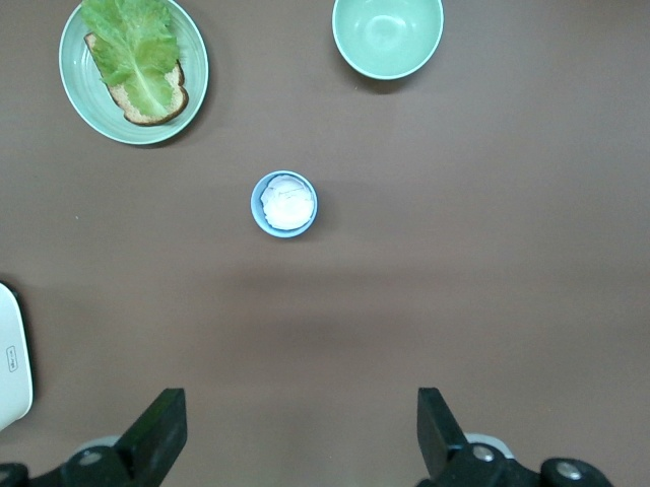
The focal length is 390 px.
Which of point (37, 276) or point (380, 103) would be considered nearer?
point (380, 103)

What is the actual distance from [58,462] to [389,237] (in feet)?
2.166

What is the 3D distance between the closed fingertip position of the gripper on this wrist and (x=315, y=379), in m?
0.472

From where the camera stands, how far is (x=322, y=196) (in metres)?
0.565

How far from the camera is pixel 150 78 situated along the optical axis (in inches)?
19.99

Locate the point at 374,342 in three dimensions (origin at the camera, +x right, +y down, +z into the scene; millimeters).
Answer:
(70, 144, 600)

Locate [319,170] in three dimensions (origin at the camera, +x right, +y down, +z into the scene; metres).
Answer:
(-0.012, -0.109, 0.559)

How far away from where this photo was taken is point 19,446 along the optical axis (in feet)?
2.128

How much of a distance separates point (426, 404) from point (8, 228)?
686mm

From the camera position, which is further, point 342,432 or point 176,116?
point 342,432

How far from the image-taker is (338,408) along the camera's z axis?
2.036 feet

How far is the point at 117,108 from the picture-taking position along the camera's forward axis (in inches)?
21.33

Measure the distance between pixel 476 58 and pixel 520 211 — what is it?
220 mm

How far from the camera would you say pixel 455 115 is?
0.540 m

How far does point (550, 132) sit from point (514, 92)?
0.075 metres

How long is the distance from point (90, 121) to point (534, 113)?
60.7cm

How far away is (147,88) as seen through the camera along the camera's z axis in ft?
1.641

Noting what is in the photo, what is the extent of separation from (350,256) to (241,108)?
0.854ft

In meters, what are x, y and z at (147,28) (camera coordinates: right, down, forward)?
(-0.231, -0.280, 0.498)

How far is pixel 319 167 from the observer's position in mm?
558

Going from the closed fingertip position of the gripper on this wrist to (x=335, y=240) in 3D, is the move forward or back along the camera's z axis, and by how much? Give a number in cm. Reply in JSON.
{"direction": "forward", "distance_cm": 41.1}

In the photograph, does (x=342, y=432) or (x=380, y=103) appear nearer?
(x=380, y=103)

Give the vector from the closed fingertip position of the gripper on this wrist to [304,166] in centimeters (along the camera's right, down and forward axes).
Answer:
(-2.4, -17.7, 39.4)

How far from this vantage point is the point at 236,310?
59.7cm

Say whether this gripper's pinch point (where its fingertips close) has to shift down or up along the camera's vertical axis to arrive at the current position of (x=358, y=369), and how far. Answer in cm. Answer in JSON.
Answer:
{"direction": "down", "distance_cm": 12.6}
